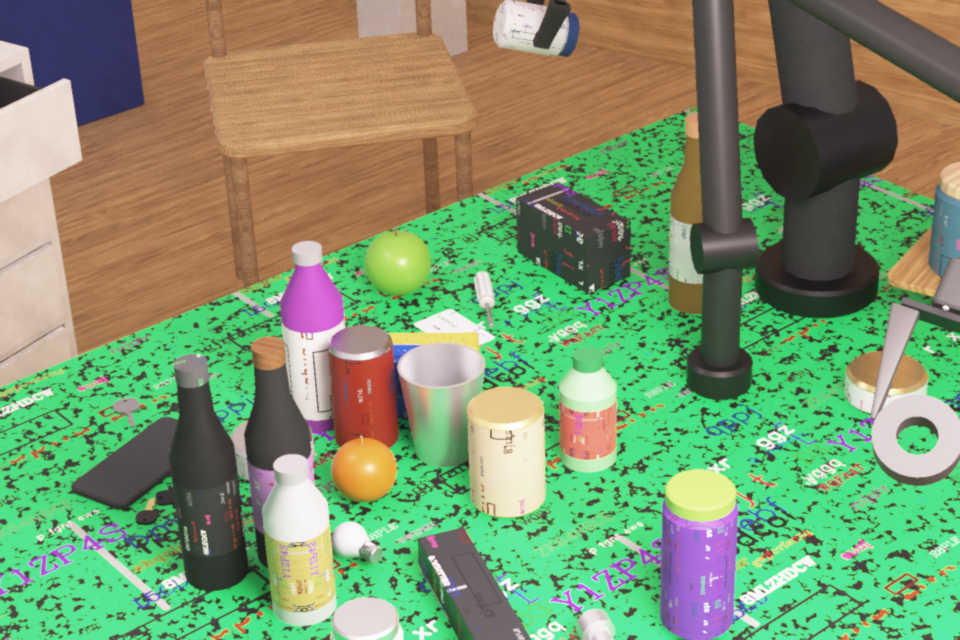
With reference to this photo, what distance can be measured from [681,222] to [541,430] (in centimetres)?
41.2

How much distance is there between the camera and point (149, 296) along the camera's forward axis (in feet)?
11.967

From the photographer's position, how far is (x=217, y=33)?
3.440 meters

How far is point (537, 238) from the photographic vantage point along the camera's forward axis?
7.487ft

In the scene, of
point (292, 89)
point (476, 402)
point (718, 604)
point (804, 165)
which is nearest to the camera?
point (718, 604)

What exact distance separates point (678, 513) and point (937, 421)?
25.9cm

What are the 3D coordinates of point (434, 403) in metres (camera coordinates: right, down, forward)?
(-0.045, 0.083, 1.885)

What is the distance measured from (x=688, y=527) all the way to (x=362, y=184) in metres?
2.499

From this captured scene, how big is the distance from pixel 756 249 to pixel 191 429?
619mm

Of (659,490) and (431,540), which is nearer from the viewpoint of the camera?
(431,540)

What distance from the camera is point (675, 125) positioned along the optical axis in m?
2.637

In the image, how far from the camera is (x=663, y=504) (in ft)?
5.415

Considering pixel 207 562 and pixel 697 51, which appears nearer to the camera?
pixel 207 562

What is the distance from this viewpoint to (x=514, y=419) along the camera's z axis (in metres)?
1.807

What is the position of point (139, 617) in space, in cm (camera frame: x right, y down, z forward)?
(-31.1, 27.2, 174.2)

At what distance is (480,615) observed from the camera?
5.482 ft

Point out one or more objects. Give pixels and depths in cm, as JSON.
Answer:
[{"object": "bottle", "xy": [298, 546], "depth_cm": 168.0}]

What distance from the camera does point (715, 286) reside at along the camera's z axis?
6.470ft
